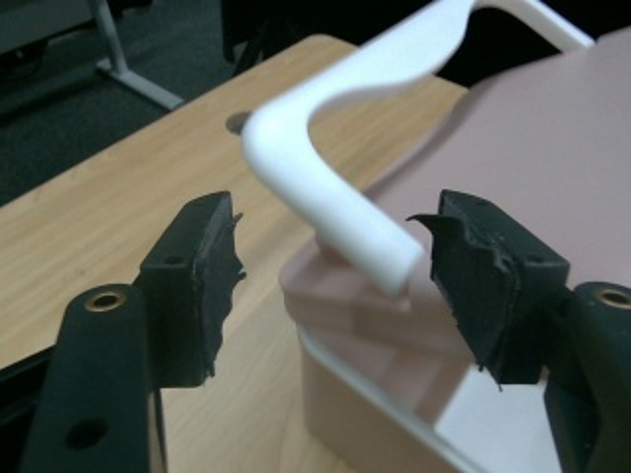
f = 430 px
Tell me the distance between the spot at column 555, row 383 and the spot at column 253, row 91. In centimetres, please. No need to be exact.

Roughly 54 cm

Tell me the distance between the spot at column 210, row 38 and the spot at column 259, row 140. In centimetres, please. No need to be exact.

Roughly 214 cm

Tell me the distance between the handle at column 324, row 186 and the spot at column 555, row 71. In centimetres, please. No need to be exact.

Roughly 16 cm

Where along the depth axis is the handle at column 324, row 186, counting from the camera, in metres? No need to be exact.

Roughly 0.13 m

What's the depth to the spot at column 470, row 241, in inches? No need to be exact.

Roughly 3 in

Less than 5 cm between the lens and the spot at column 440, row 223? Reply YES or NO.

NO

